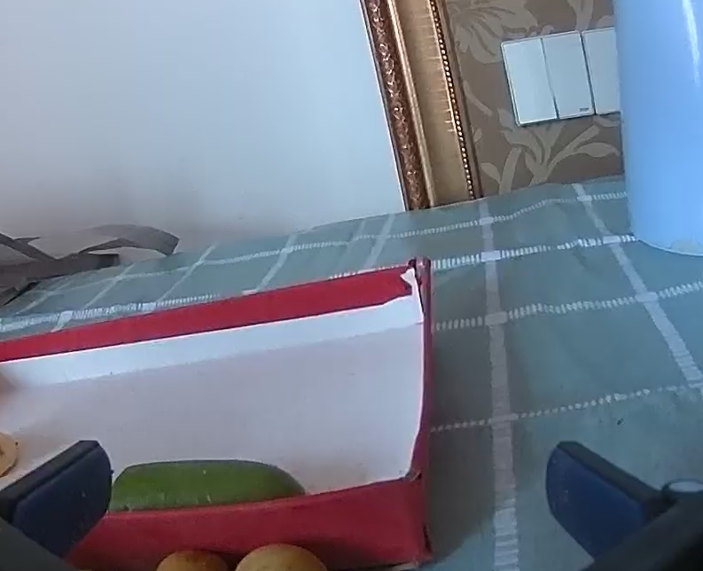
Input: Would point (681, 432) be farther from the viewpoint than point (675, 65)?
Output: no
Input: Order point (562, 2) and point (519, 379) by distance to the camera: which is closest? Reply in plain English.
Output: Looks like point (519, 379).
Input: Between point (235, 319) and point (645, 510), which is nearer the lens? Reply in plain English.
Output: Point (645, 510) is in front.
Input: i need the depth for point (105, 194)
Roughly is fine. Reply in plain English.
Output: 87 cm, roughly.
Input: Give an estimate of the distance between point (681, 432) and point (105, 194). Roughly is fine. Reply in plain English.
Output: ~81 cm
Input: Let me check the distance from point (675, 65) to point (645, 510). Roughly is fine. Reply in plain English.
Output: I'd say 37 cm.
